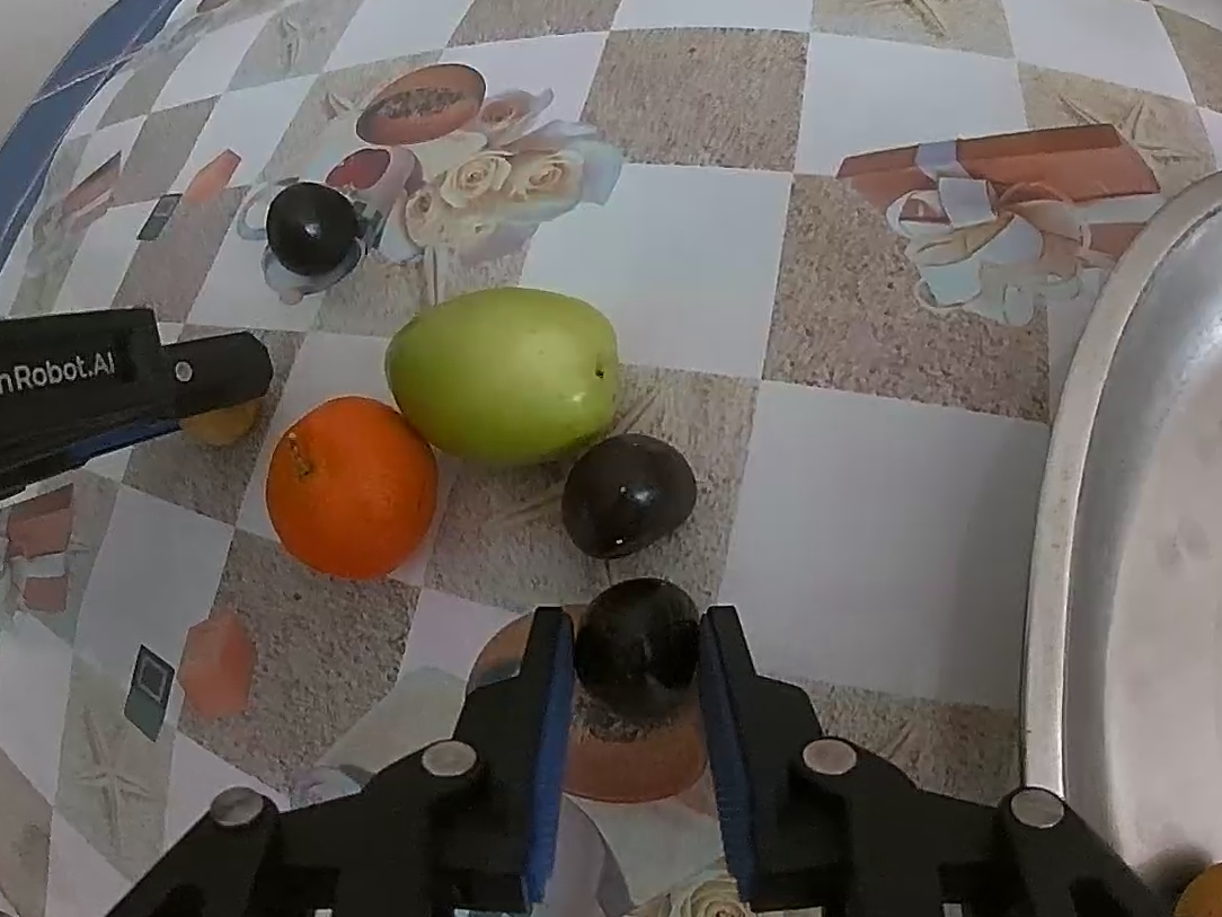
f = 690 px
Q: To move the orange @ (x=351, y=476) away from the middle of the image, do I slide it left or right?
A: left
Q: Assuming the lens faces north, is the orange @ (x=351, y=476) west or east of the dark round fruit @ (x=632, y=492)?
A: west
